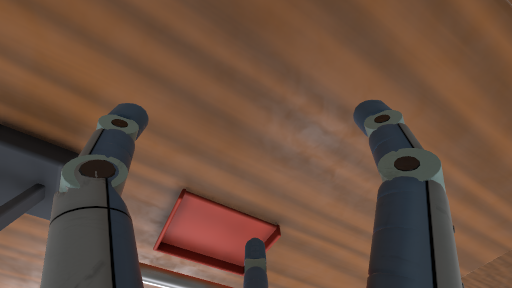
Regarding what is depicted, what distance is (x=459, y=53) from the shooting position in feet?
0.645

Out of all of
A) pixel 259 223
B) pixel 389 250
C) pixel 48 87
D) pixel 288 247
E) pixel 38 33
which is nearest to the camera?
pixel 389 250

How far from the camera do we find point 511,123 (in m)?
0.235

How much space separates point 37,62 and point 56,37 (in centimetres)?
3.7

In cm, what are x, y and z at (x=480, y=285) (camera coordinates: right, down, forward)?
(219.4, 138.3, 183.6)

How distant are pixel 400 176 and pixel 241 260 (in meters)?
0.344

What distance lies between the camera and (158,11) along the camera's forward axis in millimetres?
174

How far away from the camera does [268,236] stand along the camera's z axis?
30.8cm

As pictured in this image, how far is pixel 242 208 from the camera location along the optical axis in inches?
11.39

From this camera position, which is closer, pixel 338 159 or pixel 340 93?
pixel 340 93

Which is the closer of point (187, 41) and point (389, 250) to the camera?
point (389, 250)

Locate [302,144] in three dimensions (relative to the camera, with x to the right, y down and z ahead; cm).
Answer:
(6.0, 0.1, 24.1)

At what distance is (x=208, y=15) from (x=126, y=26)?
7.9 centimetres

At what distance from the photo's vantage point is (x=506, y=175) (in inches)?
10.73

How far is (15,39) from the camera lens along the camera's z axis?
0.181 m

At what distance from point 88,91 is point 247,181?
21.2 cm

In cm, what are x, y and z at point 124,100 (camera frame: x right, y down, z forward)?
(-14.7, -4.9, 21.0)

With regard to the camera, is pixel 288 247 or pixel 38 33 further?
pixel 288 247

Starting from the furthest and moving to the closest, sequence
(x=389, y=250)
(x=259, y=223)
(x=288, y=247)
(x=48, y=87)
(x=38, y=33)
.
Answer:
(x=288, y=247) → (x=259, y=223) → (x=48, y=87) → (x=38, y=33) → (x=389, y=250)

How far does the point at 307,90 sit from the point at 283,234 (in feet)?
0.786

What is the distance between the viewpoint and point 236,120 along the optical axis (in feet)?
0.735

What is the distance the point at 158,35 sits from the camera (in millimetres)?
183

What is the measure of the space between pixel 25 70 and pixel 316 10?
0.982 ft
